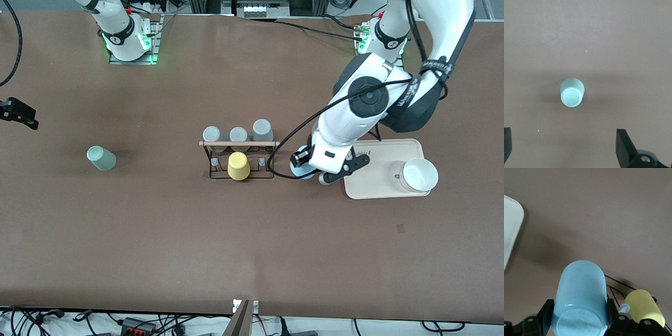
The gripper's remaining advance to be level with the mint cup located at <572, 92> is 308mm.
